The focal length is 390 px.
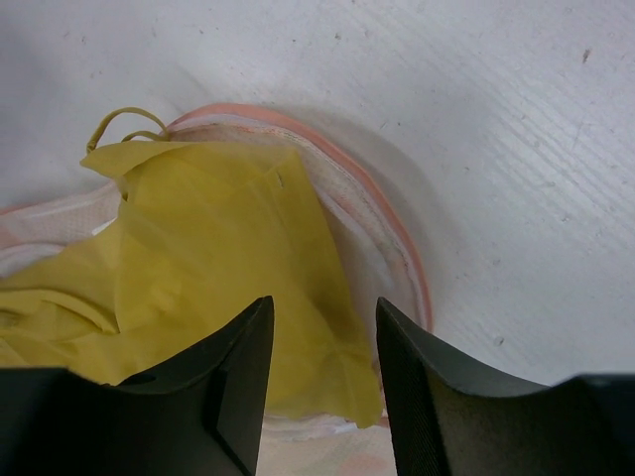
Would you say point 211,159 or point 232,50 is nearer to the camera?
point 211,159

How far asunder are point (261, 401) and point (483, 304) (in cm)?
12.1

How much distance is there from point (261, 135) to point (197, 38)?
0.073 m

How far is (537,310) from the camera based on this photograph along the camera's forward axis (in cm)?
18.2

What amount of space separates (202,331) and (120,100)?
13.7 cm

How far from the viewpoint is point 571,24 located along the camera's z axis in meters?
0.146

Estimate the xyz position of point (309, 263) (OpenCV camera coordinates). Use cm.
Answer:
(-0.7, 0.8, 16.6)

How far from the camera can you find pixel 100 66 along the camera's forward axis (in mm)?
214

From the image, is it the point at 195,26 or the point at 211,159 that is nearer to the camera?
the point at 211,159

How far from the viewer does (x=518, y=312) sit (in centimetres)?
18.4

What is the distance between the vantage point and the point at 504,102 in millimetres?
161

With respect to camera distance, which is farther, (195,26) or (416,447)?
(195,26)

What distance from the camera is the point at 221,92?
0.646ft

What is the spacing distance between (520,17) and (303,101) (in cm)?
9.6

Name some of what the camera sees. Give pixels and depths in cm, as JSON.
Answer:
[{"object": "laundry bag", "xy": [377, 247], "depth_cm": 16.2}, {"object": "yellow bra", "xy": [198, 247], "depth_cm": 18.5}]

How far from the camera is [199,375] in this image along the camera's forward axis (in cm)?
7.2

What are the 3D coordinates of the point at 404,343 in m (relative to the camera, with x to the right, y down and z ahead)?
(0.019, 0.024, 0.094)

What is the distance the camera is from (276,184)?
0.518 feet
